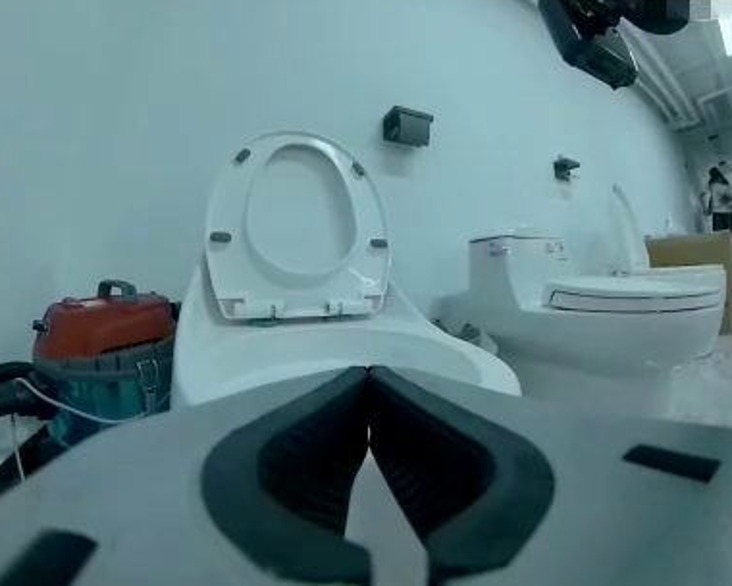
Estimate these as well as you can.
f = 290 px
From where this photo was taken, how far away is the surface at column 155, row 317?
0.53 m

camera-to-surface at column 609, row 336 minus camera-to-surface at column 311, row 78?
-0.29 m

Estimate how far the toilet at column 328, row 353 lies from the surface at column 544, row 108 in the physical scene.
1.87 m

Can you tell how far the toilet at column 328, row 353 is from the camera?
0.54 m

